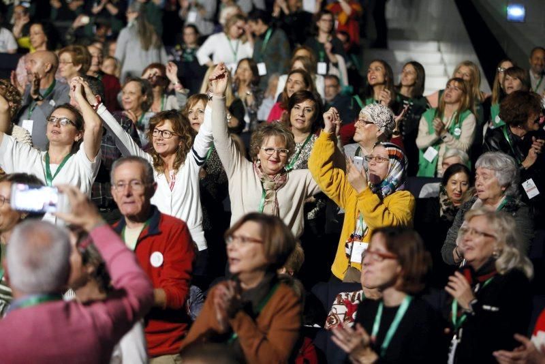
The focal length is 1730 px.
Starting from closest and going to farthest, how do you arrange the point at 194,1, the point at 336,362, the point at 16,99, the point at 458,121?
the point at 336,362, the point at 16,99, the point at 458,121, the point at 194,1

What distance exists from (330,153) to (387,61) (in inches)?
480

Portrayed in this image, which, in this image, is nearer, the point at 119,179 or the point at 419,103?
the point at 119,179

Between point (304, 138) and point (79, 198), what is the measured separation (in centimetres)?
613

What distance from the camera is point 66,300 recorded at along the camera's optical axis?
5.74 metres

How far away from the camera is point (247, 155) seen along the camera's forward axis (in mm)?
13875

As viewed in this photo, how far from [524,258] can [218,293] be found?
1832 mm

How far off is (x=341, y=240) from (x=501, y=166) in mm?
1035

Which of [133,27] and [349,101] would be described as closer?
[349,101]

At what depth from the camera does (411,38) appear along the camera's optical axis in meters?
24.0

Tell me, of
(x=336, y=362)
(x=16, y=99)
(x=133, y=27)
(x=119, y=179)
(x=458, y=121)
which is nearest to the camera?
(x=119, y=179)

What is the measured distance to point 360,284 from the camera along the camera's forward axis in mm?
9430

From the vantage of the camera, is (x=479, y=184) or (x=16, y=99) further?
(x=16, y=99)

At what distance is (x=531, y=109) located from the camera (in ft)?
40.8

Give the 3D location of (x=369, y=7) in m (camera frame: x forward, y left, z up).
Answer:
(23.92, -1.34, 2.41)

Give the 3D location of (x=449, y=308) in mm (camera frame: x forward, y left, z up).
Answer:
(7742, -789, -564)

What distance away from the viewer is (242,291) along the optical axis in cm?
667

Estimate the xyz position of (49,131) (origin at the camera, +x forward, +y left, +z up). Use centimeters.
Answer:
(1030, 133, 30)

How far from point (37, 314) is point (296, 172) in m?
5.24

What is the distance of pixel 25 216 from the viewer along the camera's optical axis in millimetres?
8805

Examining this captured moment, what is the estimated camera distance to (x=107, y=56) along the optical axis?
19.0m

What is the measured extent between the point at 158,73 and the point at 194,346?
982 centimetres

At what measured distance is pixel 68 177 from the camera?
32.3 ft
